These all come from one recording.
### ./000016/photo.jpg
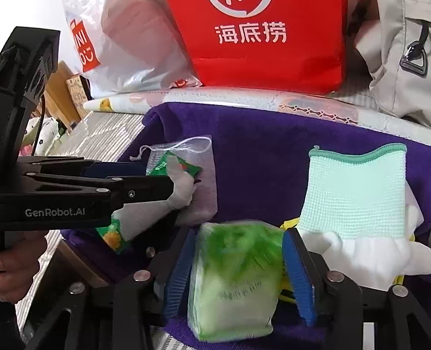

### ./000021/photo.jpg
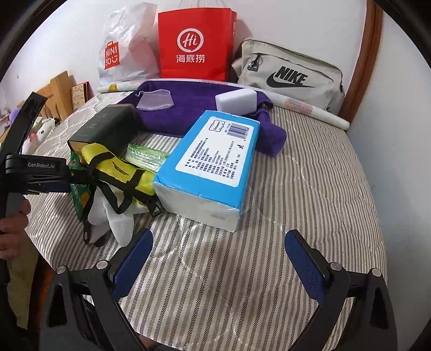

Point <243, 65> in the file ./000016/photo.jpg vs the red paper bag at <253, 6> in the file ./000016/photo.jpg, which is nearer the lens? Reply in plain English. Of point <243, 65> in the file ./000016/photo.jpg and the red paper bag at <253, 6> in the file ./000016/photo.jpg, the shallower in depth is the red paper bag at <253, 6> in the file ./000016/photo.jpg.
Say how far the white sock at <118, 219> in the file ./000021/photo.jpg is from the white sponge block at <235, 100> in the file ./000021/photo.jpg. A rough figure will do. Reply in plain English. Straight-line distance, the white sock at <118, 219> in the file ./000021/photo.jpg to the white sponge block at <235, 100> in the file ./000021/photo.jpg: 0.28 m.
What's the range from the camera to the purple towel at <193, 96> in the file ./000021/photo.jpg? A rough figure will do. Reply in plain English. Measured from the camera, the purple towel at <193, 96> in the file ./000021/photo.jpg is 0.40 m away.
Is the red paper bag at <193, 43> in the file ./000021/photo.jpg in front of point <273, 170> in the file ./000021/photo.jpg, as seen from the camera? No.
